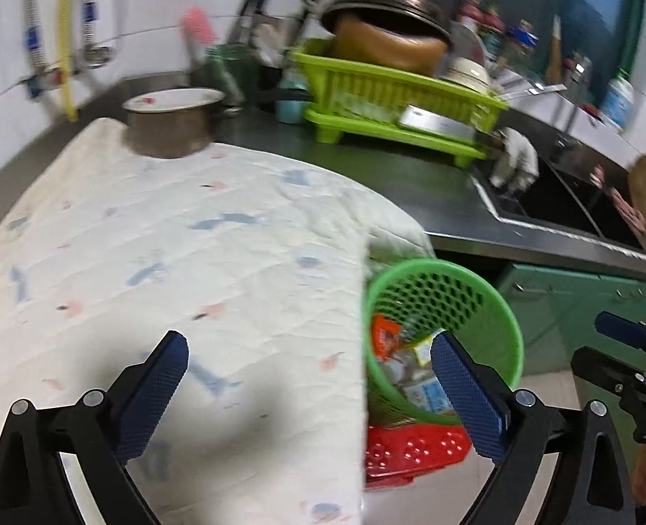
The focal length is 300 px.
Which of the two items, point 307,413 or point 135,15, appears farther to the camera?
point 135,15

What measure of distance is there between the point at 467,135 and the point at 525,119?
1.581ft

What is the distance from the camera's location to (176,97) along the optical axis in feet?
1.605

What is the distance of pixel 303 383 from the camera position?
256mm

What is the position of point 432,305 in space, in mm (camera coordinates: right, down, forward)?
(203, 81, 535)

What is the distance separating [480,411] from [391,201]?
42.3cm

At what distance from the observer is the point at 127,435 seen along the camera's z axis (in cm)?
6.1

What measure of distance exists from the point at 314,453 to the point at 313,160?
1.491 ft

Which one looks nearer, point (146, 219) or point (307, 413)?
point (307, 413)

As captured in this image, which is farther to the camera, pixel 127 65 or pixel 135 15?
pixel 127 65

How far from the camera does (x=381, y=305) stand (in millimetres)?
494

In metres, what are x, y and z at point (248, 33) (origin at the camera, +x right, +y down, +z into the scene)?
(-0.192, -0.602, 0.612)

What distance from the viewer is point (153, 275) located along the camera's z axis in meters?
0.305

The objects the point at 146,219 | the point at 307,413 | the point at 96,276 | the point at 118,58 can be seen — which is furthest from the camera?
the point at 118,58

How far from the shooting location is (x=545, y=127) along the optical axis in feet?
2.399

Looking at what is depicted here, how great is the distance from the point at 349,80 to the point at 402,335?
473 mm

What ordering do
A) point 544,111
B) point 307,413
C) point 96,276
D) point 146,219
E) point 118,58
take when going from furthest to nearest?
point 544,111 > point 118,58 > point 146,219 > point 96,276 > point 307,413

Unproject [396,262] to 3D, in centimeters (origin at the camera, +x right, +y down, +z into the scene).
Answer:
(11.4, 0.1, 46.5)

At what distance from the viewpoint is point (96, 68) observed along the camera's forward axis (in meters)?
0.360

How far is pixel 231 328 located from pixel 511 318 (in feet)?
1.369

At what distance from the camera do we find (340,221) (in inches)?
15.43

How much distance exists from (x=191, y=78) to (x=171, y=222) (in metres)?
0.376

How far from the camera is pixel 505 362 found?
40.0cm
